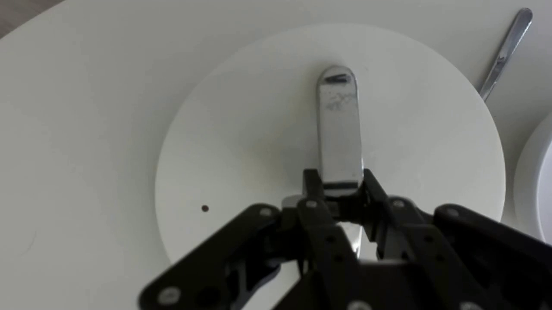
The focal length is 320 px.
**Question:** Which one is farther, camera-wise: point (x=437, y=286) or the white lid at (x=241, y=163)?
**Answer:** white lid at (x=241, y=163)

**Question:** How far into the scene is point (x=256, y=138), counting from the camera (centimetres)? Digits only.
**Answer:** 17.8

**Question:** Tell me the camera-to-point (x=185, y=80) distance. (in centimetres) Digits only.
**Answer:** 26.9

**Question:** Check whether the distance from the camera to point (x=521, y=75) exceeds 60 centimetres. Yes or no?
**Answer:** No

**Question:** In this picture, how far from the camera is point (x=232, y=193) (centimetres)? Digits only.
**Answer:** 18.4

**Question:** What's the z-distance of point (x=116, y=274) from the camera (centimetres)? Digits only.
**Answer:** 28.2

